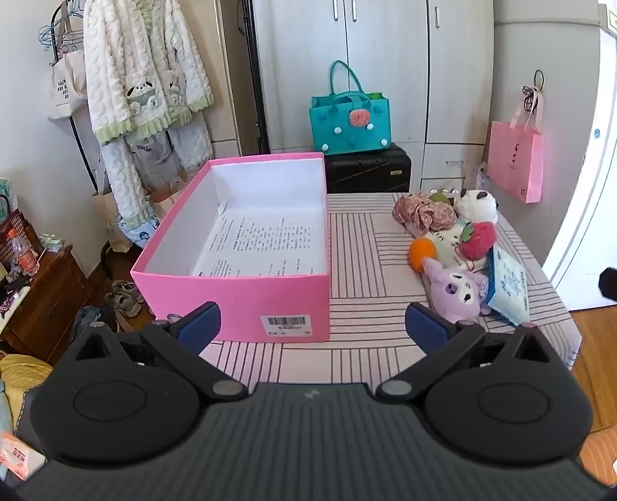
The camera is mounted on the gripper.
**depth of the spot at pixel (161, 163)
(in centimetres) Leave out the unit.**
134.4

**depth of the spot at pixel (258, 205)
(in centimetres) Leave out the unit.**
52.2

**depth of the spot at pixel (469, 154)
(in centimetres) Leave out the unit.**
123.3

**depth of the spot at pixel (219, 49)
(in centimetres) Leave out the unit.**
101.3

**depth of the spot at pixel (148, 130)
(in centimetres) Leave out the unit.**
81.7

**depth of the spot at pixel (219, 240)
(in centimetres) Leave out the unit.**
46.2

